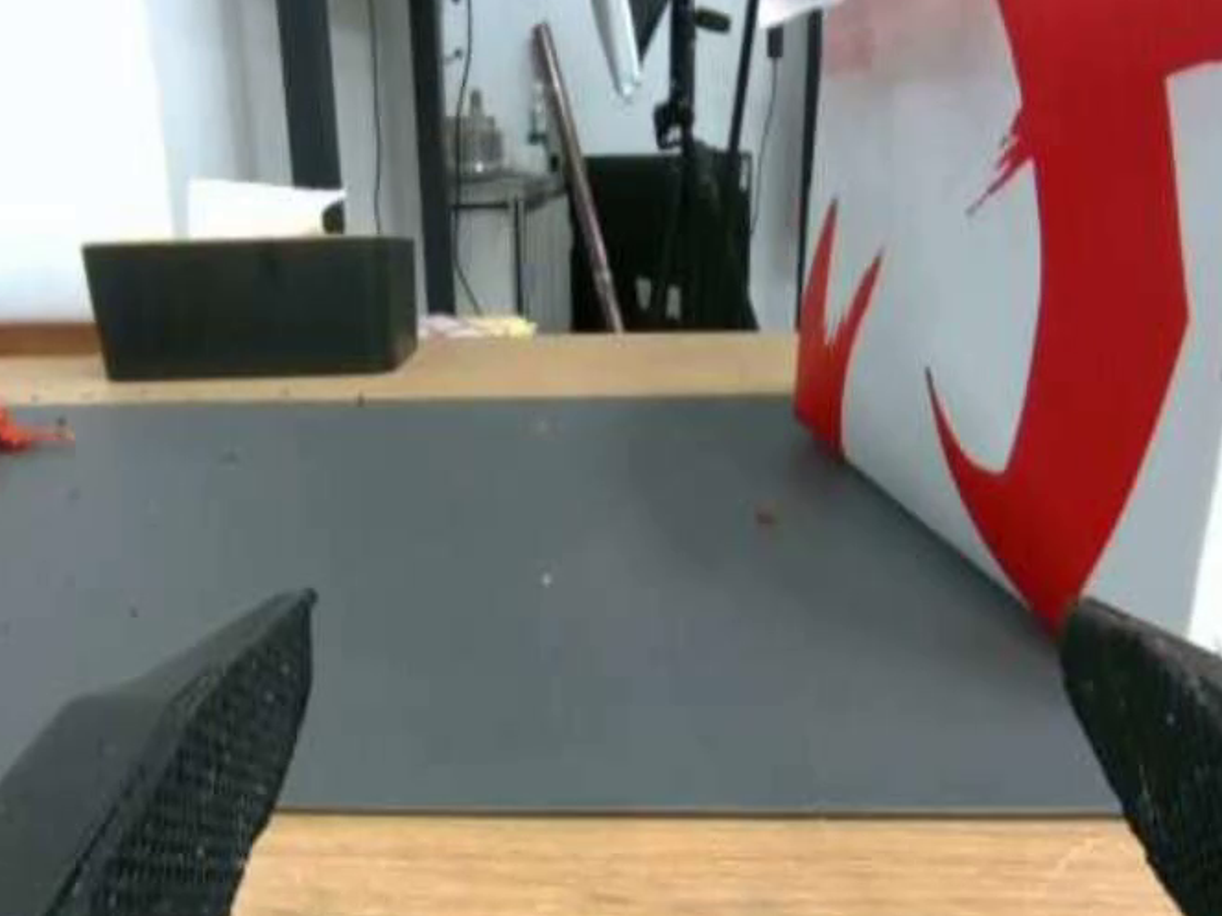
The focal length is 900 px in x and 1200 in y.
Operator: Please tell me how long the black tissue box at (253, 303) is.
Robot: 0.24m
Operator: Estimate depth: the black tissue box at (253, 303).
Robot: 0.66m
